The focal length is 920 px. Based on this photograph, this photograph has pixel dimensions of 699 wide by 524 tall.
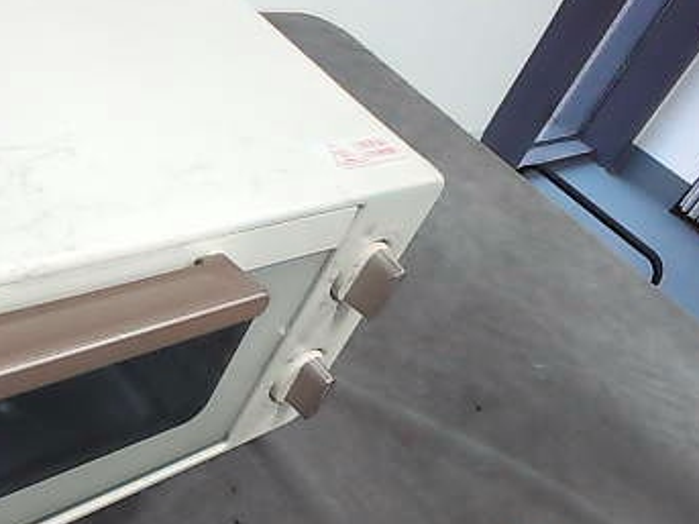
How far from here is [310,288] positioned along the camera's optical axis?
0.431 metres

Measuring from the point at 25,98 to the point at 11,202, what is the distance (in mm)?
66

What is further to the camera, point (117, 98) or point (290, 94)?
point (290, 94)

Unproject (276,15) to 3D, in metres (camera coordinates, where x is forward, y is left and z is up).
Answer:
(1.125, 0.088, 0.290)

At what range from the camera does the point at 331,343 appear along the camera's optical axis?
1.621 ft

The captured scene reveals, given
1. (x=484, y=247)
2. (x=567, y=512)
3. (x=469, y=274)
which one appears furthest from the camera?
(x=484, y=247)

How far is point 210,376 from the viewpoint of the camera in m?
0.428

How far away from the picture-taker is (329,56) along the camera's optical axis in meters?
1.092

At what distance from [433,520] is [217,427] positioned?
0.563 ft

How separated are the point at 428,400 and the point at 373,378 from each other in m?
0.044

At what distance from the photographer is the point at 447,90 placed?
160.7 cm

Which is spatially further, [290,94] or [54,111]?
[290,94]

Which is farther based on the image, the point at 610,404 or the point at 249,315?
the point at 610,404

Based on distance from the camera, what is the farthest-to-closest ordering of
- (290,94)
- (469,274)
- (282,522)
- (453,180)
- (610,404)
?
(453,180), (469,274), (610,404), (282,522), (290,94)

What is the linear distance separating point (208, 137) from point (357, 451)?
27.8cm

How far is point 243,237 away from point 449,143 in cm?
72.1

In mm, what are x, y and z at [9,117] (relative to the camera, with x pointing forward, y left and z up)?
(323, 120, 51)

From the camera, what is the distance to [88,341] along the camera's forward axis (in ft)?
0.895

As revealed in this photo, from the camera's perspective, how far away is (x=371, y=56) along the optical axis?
3.795ft

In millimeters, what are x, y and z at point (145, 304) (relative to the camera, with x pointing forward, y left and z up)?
(299, 67, -14)

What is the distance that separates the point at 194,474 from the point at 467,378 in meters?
0.268

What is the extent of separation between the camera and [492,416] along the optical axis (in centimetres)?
68.1

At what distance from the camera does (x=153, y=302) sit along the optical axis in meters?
0.300
